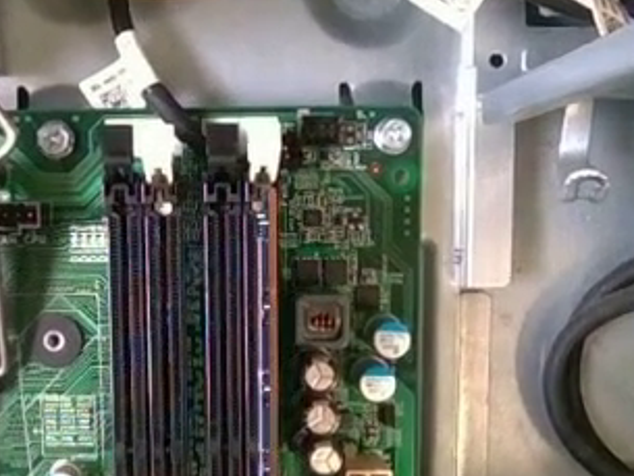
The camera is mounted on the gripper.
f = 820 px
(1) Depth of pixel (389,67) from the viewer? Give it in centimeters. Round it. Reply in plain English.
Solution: I'd say 19 centimetres.
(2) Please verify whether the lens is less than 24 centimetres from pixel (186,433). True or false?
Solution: True.
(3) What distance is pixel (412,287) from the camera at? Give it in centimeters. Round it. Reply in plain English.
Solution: Somewhere near 18 centimetres.
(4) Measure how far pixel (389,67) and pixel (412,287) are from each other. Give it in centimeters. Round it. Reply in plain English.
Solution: Straight line: 5 centimetres.
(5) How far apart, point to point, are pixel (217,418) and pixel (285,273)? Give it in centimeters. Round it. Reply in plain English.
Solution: Estimated: 3 centimetres.
